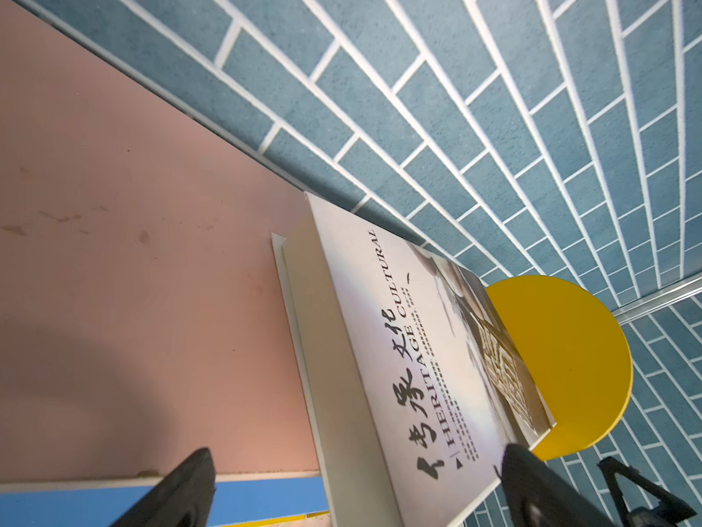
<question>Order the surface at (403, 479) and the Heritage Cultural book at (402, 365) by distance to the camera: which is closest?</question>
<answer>surface at (403, 479)</answer>
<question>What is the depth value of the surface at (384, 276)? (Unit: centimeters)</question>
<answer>19.8</answer>
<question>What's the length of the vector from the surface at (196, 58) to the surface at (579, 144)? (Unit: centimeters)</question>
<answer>40.5</answer>
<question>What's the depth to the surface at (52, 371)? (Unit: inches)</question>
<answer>3.7</answer>
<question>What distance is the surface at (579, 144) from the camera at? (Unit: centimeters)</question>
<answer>35.2</answer>
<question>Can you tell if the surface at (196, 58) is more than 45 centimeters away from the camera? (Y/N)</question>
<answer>N.</answer>
